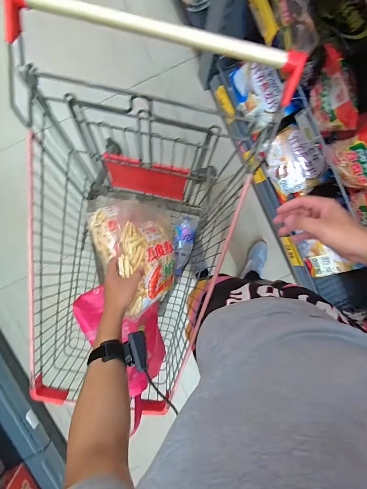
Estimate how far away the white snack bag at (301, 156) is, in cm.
115.0
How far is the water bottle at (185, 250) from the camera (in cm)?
95.1
